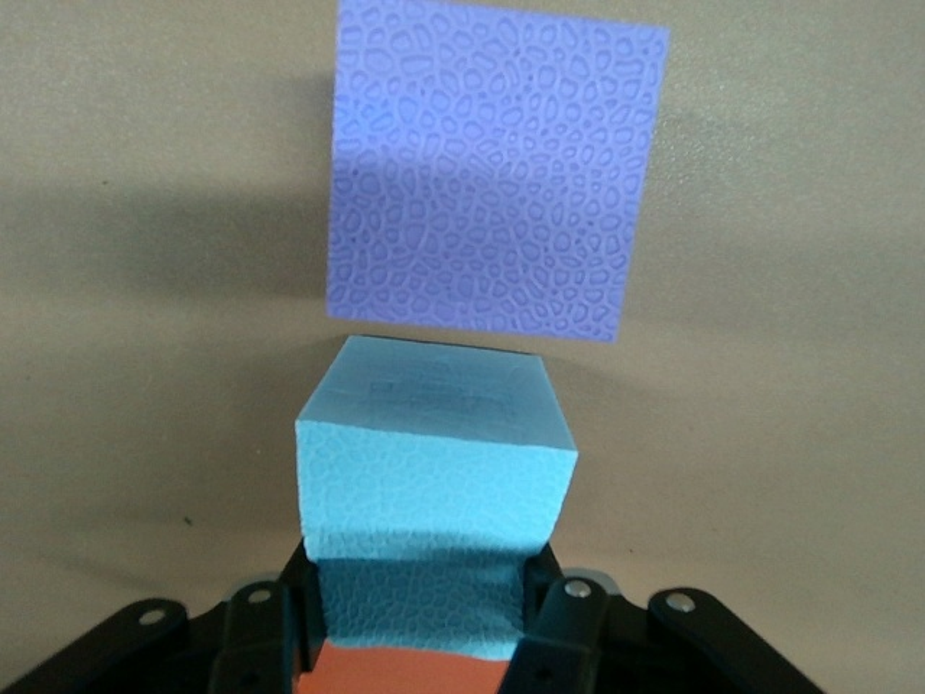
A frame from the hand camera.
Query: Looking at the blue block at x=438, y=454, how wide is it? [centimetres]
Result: 5.8 centimetres.
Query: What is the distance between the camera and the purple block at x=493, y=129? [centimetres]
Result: 9.9 centimetres.
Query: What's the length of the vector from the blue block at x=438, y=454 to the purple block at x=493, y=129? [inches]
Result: 2.6 inches.
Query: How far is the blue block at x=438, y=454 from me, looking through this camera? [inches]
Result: 4.7 inches.
